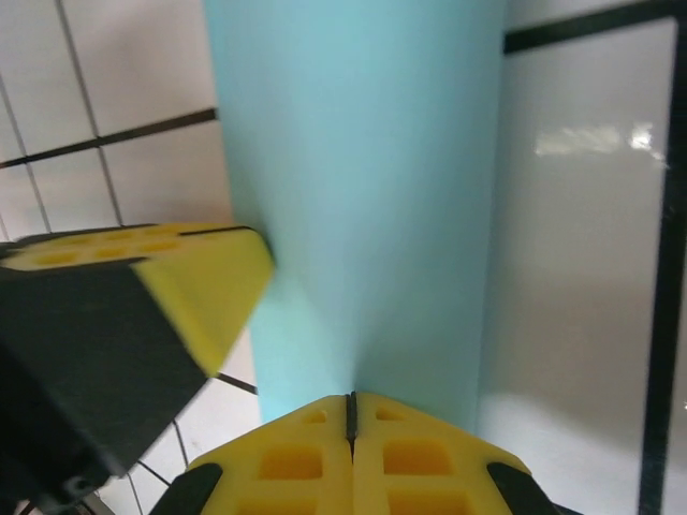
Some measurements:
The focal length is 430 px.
depth to the surface at (283, 33): 4.1 in
the surface at (589, 17) camera range: 2.6 in
the surface at (625, 160) depth (from camera): 2.7 in
the surface at (312, 73)–the surface at (283, 33) distance: 0.5 in
straight-line distance the surface at (485, 17) to the surface at (235, 374): 5.7 in
